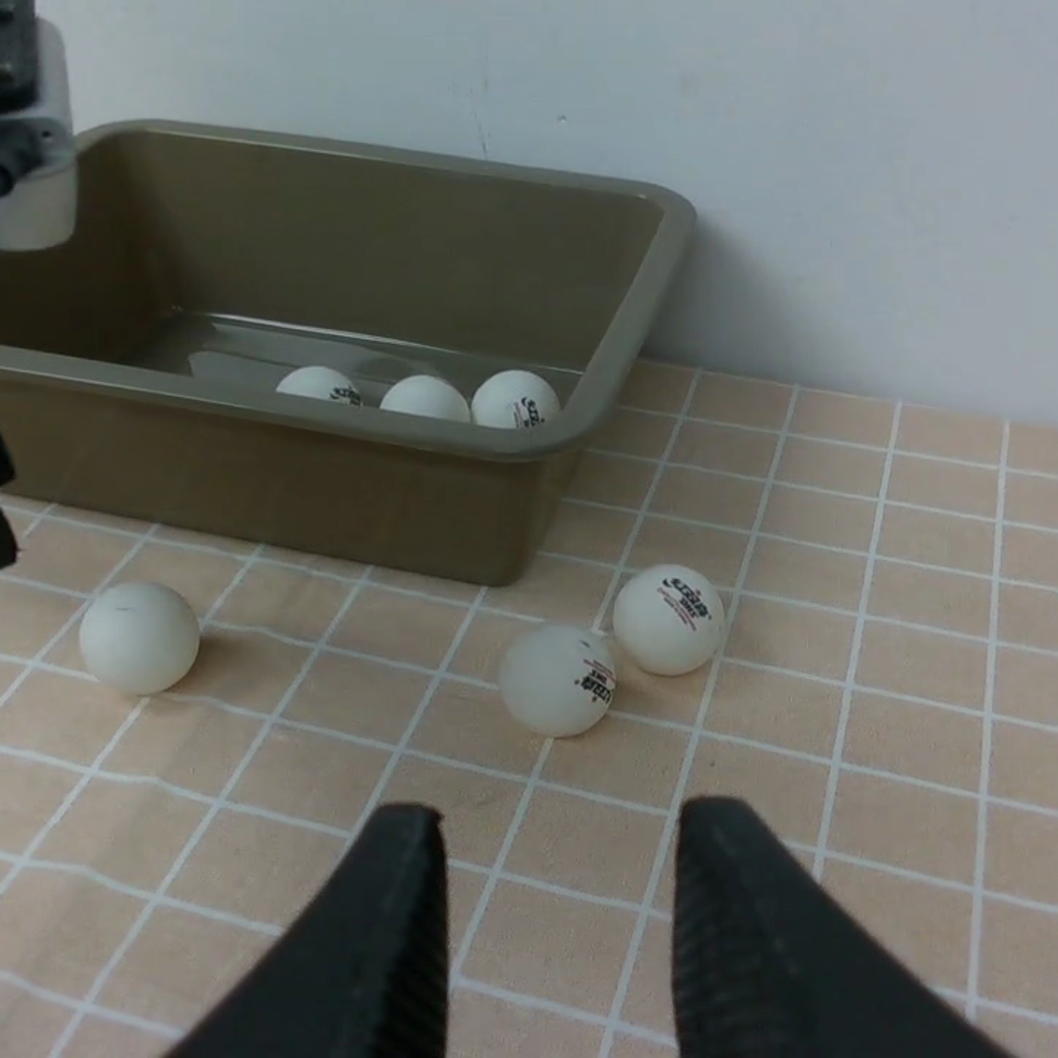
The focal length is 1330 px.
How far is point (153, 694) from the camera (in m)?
0.48
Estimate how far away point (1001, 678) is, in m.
0.49
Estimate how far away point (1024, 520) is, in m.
0.56
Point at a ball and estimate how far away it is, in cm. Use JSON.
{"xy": [135, 622], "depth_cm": 46.3}
